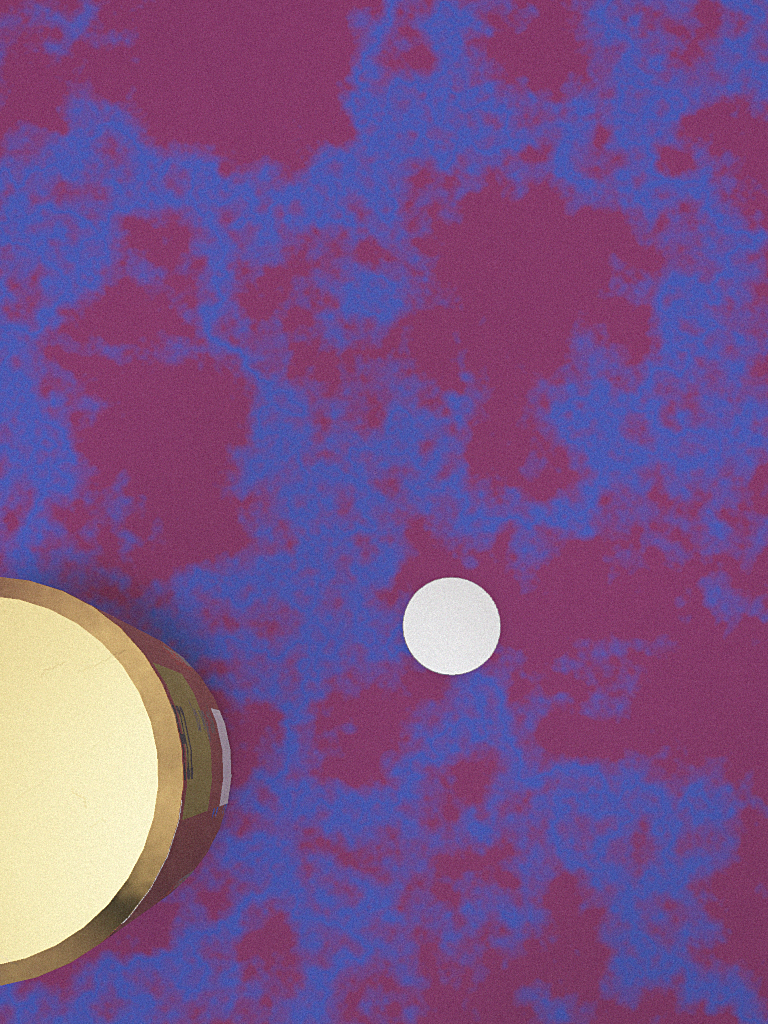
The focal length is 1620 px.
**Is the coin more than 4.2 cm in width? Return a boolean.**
False

